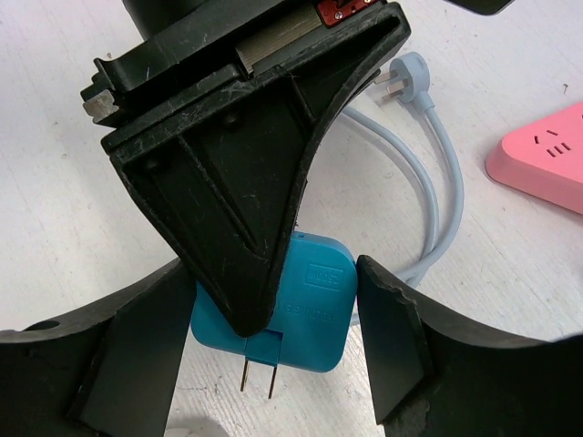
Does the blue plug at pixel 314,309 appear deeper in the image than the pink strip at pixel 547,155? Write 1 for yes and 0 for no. 0
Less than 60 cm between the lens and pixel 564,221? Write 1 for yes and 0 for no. 1
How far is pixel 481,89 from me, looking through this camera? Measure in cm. around 30.8 cm
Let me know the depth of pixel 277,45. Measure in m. around 0.106 m
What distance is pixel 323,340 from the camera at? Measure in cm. around 13.9 cm
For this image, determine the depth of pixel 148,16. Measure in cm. around 11.6 cm
